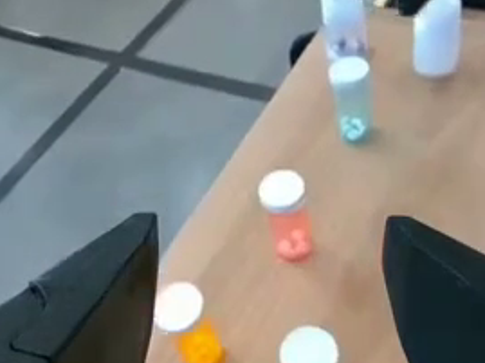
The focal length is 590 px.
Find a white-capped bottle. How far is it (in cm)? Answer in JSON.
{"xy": [439, 17], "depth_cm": 42.4}
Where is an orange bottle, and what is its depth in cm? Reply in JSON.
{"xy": [179, 306], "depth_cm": 29.4}
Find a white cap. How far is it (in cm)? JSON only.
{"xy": [307, 354], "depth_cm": 26.4}
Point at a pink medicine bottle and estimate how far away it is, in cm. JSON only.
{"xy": [283, 185], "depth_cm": 33.4}
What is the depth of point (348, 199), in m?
0.39
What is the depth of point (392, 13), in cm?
51.9
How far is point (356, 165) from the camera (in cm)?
41.1
